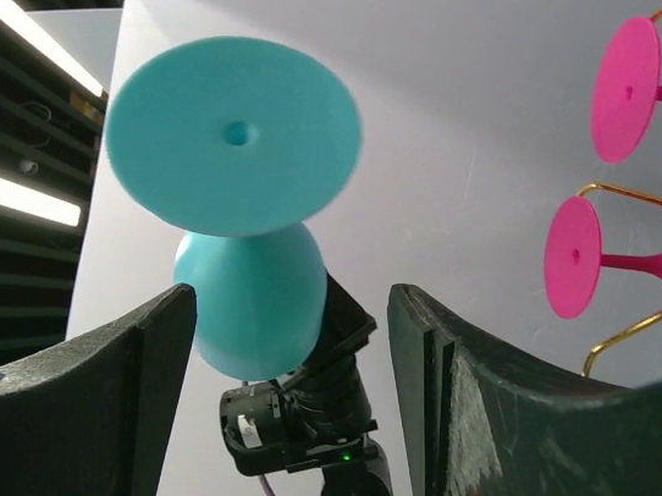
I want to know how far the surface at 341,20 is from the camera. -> Looks like 78.5 centimetres.
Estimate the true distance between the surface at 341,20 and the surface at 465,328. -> About 78.5 centimetres, straight-line.
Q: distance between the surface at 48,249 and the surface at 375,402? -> About 226.2 centimetres apart.
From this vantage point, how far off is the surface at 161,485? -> About 73.6 centimetres from the camera.
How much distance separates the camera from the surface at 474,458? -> Close to 7.6 centimetres.
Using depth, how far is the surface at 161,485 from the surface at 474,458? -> It's about 79.2 centimetres.
